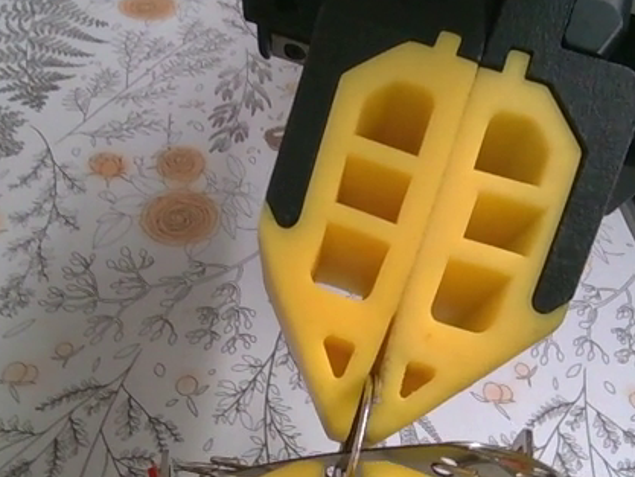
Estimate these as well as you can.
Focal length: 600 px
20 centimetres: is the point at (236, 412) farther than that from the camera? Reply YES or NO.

YES

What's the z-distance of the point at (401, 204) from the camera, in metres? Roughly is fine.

0.10 metres

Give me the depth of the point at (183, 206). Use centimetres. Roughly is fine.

32 centimetres

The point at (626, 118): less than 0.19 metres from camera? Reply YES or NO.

YES

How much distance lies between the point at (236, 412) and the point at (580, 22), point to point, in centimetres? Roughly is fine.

20 centimetres

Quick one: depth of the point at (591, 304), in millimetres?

299 millimetres

